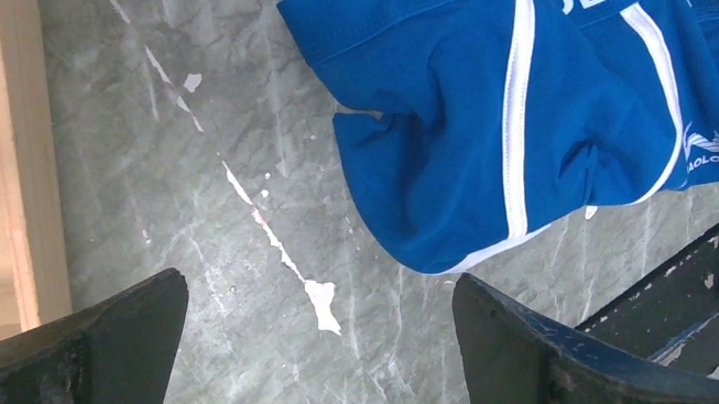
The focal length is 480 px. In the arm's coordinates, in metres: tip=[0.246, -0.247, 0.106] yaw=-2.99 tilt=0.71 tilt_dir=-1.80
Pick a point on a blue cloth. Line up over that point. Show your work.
Blue cloth: pixel (566, 93)
Spot straight below the gripper: (266, 215)
Gap right in the image ≈ 0.128 m
Gap up in the image ≈ 0.060 m
Image right, in the arm's axes = (cos(yaw), sin(yaw)) = (cos(-2.99), sin(-2.99)) = (-0.989, -0.151)
Image up, in the arm's axes = (-sin(yaw), cos(yaw)) = (0.151, -0.989)
Move = gap right · image right + gap up · image up = 0.128 · (-0.989, -0.151) + 0.060 · (0.151, -0.989) = (-0.118, -0.079) m
Goal = tip + move = (0.246, -0.247) + (-0.118, -0.079) = (0.128, -0.326) m
Distance to move = √((-0.118)² + (-0.079)²) = 0.142 m
Lined up before moving (within 0.02 m)? 0.142 ≥ 0.02, so no
